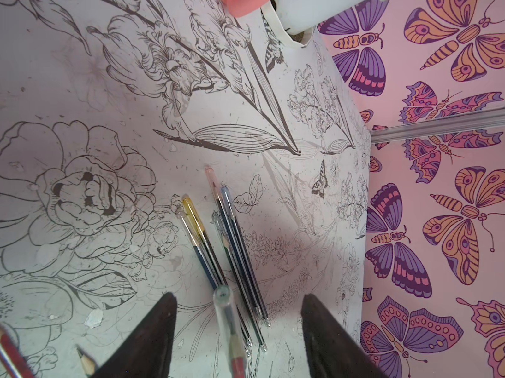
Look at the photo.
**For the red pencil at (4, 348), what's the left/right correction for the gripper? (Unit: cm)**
Left 13.9 cm.

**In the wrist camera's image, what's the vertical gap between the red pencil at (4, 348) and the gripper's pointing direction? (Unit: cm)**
Down 4.8 cm.

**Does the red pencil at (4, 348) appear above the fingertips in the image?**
No.

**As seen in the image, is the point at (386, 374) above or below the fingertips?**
Below.

